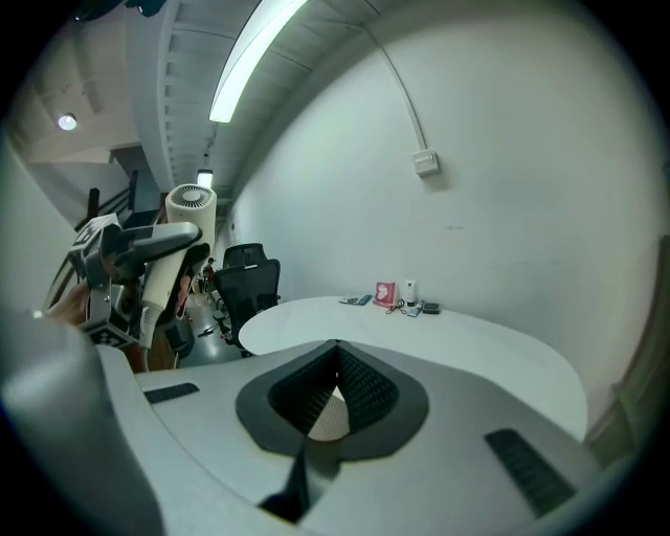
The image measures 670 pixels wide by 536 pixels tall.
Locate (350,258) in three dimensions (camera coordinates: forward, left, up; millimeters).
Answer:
(878, -78, 44)

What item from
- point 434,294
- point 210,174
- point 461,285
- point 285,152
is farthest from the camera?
point 210,174

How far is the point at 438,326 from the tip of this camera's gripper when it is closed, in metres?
0.508

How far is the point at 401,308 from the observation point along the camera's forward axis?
0.632m

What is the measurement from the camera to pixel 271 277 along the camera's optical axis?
1.220m

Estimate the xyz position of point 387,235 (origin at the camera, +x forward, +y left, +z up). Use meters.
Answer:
(0.690, -0.234, 0.140)

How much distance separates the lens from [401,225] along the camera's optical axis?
636 mm

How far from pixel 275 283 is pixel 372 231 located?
908 millimetres

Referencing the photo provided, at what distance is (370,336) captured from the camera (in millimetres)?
480

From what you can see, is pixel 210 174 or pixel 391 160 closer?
pixel 391 160

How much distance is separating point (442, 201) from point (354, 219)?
427mm

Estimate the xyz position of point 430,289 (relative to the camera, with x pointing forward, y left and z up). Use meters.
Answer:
(0.588, -0.386, -0.096)

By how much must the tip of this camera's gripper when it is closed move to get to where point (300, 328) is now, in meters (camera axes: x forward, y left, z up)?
(0.492, 0.133, -0.195)

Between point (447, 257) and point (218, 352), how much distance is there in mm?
2556

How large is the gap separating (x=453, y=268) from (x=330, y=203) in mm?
726

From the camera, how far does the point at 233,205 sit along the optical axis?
267.8 cm

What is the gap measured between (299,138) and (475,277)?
1376 millimetres

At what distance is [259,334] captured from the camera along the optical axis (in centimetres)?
57.1

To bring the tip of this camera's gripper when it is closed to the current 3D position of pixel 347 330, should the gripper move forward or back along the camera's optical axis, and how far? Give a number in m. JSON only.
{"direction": "forward", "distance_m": 0.436}

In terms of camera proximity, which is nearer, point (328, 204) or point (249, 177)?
point (328, 204)

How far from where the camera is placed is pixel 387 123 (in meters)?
0.554

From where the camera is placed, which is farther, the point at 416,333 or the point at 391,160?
the point at 391,160

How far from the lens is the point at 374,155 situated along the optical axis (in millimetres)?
645

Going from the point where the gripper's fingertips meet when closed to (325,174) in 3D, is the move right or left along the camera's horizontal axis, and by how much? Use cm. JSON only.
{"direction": "left", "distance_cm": 6.1}

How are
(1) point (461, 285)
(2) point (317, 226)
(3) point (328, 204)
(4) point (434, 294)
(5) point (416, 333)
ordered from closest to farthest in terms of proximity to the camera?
1. (5) point (416, 333)
2. (1) point (461, 285)
3. (4) point (434, 294)
4. (3) point (328, 204)
5. (2) point (317, 226)

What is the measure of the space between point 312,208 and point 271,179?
76.4cm

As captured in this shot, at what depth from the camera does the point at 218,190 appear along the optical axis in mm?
2537
